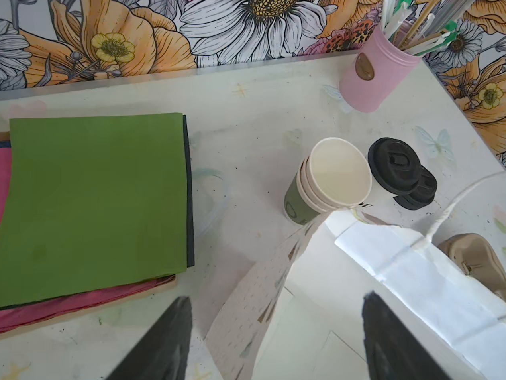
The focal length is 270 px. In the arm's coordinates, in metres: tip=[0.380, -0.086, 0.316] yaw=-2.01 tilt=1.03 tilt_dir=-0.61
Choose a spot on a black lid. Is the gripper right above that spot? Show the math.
Black lid: pixel (393, 159)
Going straight down, the gripper lands at: (211, 327)
Offset right in the picture ≈ 0.234 m
Offset up in the picture ≈ 0.201 m
Picture right, in the arm's axes = (cos(yaw), sin(yaw)) = (cos(-2.01), sin(-2.01)) = (-0.425, -0.905)
Picture up, in the arm's axes = (-sin(yaw), cos(yaw)) = (0.905, -0.425)
Move = offset right · picture right + offset up · picture up = 0.234 · (-0.425, -0.905) + 0.201 · (0.905, -0.425) = (0.082, -0.297) m
Target = tip + move = (0.380, -0.086) + (0.082, -0.297) = (0.462, -0.383) m
Distance to move = √(0.082² + (-0.297)²) = 0.308 m
Lined up (within 0.02 m)? 0.308 ≥ 0.02, so no
